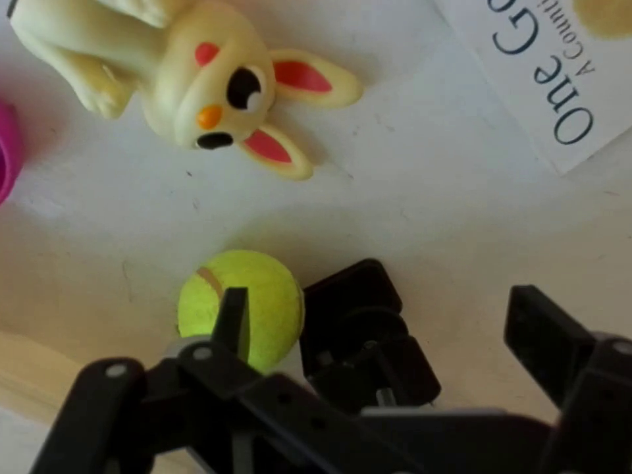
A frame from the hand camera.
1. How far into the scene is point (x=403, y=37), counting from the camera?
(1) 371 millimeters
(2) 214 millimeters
(2)
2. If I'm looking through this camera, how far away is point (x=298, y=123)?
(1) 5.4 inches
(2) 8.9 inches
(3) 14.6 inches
(2)
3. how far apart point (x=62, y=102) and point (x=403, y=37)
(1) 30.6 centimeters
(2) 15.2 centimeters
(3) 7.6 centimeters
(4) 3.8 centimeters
(2)
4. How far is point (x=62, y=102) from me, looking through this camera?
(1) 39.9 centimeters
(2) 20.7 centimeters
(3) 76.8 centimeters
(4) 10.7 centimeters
(2)
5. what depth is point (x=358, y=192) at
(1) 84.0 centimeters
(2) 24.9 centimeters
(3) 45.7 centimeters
(2)
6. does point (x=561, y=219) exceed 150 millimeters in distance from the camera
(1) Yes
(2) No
(1)
